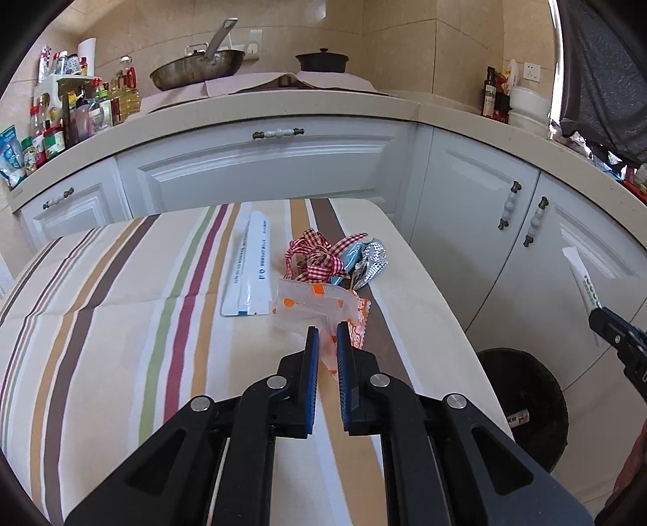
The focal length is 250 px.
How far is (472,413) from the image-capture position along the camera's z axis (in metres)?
0.056

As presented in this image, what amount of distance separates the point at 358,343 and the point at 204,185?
53.0 centimetres

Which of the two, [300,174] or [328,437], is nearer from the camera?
[328,437]

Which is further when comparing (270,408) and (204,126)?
(204,126)

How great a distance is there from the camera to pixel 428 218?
703 mm

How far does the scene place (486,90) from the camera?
0.562m

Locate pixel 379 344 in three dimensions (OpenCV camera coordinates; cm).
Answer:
(3.9, 5.3, 17.5)

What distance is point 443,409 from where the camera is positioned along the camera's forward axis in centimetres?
6.2

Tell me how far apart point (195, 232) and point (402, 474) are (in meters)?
0.333

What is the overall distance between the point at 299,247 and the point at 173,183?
448 millimetres

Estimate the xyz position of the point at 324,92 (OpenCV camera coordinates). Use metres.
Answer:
(-0.006, -0.408, 0.457)

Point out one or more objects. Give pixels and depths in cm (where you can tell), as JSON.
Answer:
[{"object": "orange-and-clear wrapper", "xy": [319, 302]}, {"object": "long white packet", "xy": [248, 266], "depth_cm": 21.6}, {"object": "striped tablecloth", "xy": [121, 291], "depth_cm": 20.0}]

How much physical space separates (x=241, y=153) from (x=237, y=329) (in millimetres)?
465

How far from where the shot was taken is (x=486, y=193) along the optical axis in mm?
481

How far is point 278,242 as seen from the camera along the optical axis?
0.276 meters

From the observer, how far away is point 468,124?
1.434 feet

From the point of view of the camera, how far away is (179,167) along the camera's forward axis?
0.454 m

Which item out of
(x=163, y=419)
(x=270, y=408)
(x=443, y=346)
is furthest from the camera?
(x=443, y=346)
